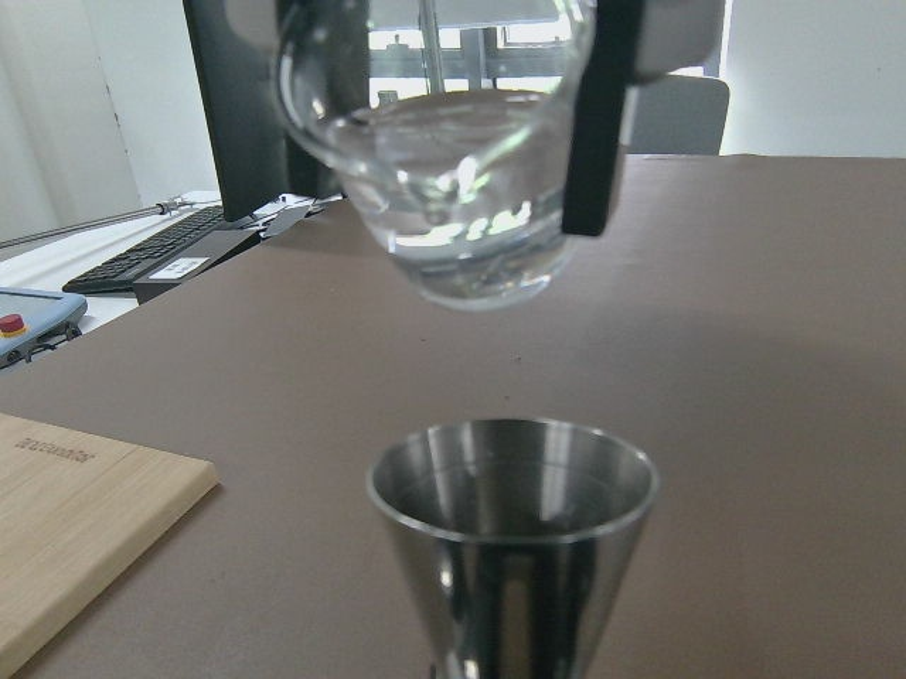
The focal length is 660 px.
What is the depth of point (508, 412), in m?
0.486
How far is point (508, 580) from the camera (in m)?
0.098
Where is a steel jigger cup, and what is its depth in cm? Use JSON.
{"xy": [514, 517], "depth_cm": 12.8}
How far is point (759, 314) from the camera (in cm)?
59.4
